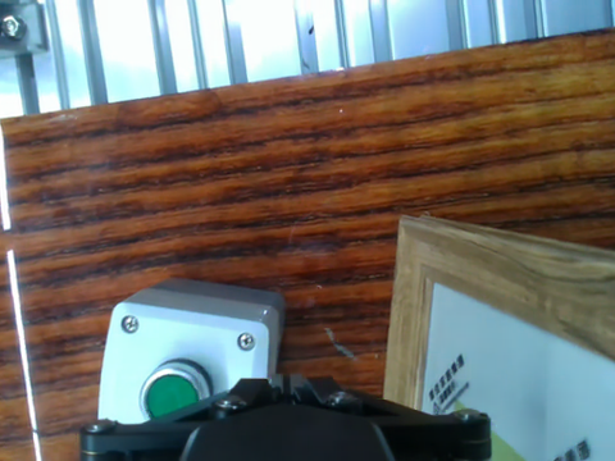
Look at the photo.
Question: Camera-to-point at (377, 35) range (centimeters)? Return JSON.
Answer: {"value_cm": 30.8}

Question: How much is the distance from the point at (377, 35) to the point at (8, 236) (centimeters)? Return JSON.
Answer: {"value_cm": 23.4}

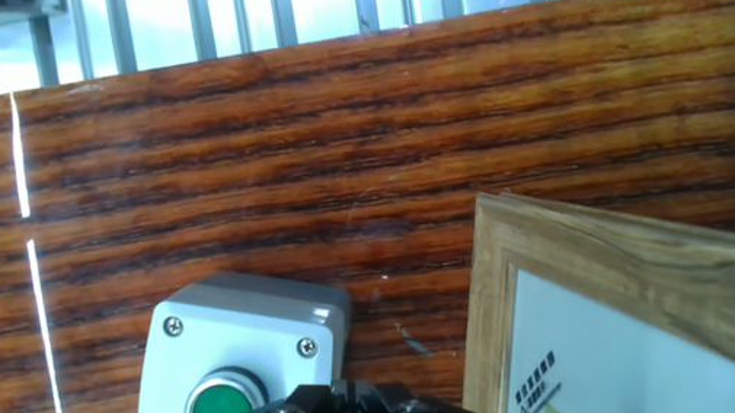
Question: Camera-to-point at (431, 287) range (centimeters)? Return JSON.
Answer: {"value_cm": 31.6}

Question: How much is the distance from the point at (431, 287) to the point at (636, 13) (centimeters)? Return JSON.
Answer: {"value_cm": 15.6}

